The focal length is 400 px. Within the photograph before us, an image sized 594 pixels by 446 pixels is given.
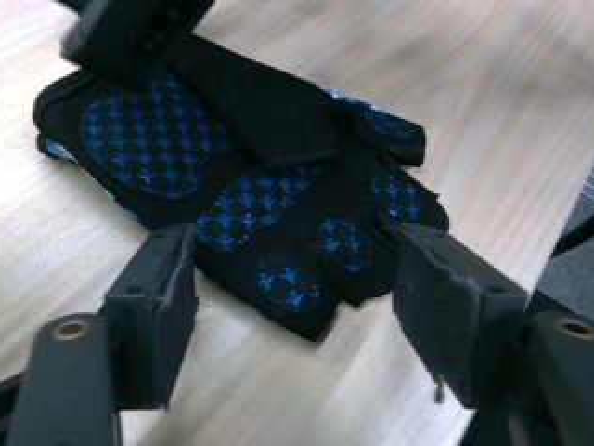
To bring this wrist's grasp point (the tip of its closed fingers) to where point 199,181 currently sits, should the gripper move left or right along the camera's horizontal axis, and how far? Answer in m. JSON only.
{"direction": "left", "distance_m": 0.028}

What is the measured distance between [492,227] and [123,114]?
0.126m

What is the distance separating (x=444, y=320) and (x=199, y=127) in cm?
8.9

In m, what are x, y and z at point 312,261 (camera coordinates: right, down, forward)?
(0.004, 0.010, 0.111)

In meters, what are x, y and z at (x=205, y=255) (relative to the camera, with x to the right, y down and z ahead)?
(-0.024, 0.009, 0.104)

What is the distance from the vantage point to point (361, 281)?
115 mm

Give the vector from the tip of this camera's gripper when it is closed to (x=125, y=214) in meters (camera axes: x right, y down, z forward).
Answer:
(-0.052, -0.010, 0.004)

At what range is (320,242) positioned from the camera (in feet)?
0.376

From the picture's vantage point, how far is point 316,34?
6.95 inches

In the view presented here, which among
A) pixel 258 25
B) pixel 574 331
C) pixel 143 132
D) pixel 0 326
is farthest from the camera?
pixel 258 25

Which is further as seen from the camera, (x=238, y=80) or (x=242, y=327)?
(x=238, y=80)

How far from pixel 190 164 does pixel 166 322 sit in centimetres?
5.9

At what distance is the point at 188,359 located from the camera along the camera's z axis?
10.2cm

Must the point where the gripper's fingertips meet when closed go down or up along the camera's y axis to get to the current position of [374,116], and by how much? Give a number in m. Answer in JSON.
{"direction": "up", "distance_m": 0.044}

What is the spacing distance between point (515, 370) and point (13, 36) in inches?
7.39

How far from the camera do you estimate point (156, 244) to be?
0.079 meters

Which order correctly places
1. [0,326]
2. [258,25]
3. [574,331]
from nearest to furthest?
[574,331], [0,326], [258,25]

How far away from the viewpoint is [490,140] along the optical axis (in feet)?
0.538

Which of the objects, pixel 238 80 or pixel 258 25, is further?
pixel 258 25

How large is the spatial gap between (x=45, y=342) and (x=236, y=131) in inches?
3.28

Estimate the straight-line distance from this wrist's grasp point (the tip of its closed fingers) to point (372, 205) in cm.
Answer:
2.8

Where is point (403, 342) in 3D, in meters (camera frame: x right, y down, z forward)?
(0.030, 0.034, 0.116)

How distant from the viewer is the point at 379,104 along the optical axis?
16.2cm

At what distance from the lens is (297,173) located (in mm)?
123

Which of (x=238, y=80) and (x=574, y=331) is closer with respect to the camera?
(x=574, y=331)

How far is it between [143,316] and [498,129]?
15.8 centimetres

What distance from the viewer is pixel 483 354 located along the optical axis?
7.2cm
